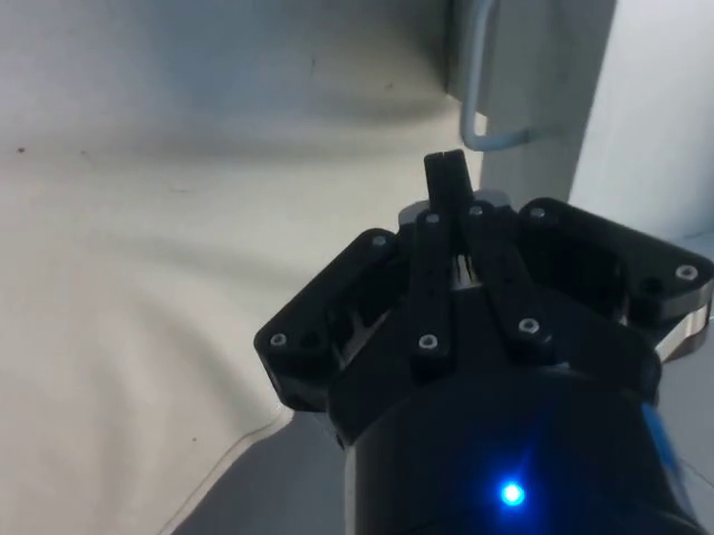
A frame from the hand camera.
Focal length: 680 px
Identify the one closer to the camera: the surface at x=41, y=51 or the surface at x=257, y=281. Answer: surface at x=41, y=51
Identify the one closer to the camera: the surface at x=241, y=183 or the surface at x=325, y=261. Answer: surface at x=241, y=183
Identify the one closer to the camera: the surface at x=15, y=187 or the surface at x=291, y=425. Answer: surface at x=15, y=187
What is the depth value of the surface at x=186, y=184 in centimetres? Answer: 45.9
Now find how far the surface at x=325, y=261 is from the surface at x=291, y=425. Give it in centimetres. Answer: 20.1
